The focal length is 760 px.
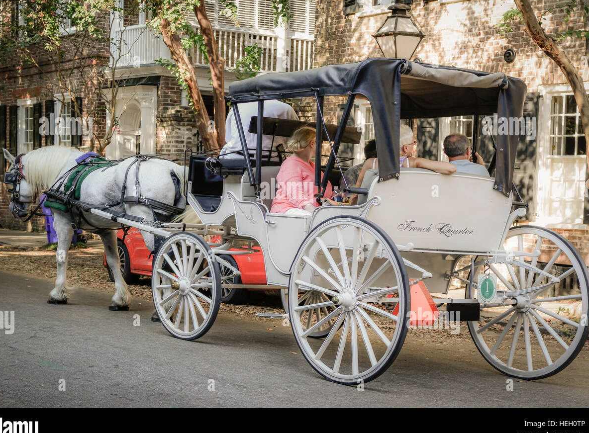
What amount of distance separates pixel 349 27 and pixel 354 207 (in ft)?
32.6

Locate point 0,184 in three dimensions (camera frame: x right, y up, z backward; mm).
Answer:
(-9056, 995, -23436)

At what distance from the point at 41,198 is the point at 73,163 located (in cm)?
90

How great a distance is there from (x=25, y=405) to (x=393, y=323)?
5.32 metres

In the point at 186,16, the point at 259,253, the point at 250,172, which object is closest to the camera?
the point at 250,172

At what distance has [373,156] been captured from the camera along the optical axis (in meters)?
7.38

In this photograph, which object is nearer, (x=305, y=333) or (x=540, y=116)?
(x=305, y=333)

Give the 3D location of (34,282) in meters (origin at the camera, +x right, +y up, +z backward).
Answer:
(-3.93, -1.00, -11.49)

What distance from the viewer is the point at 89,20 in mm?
12263

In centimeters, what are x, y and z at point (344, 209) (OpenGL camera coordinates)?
(38, 5, -580)

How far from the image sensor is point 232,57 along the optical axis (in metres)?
18.4

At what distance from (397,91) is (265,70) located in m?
12.9

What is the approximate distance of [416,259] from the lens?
645cm

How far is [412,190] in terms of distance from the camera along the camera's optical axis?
5.79m

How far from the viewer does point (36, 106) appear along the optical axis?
2173 cm

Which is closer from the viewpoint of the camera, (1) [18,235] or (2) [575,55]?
(2) [575,55]

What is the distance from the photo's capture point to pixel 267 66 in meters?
18.7

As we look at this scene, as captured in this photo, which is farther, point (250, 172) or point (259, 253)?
point (259, 253)

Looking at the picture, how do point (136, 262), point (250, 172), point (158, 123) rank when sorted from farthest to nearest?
point (158, 123)
point (136, 262)
point (250, 172)

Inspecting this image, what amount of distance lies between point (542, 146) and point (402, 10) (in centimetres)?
370

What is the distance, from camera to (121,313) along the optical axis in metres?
8.88

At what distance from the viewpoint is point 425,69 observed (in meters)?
5.71

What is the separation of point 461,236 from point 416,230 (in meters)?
0.45
